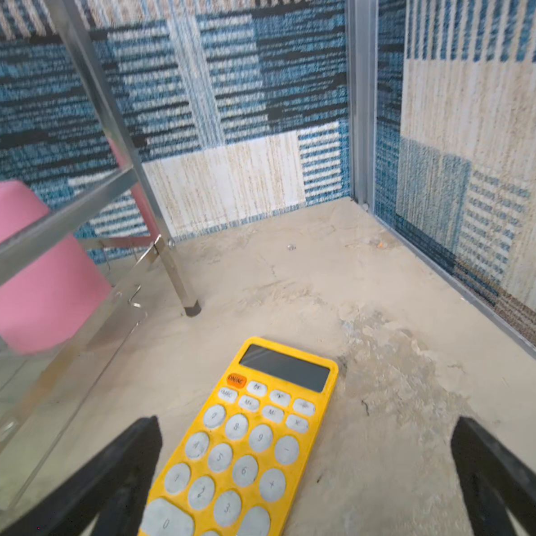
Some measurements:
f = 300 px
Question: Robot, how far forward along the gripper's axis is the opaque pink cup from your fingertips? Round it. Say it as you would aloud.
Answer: thirteen centimetres

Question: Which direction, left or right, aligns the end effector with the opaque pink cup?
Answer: left

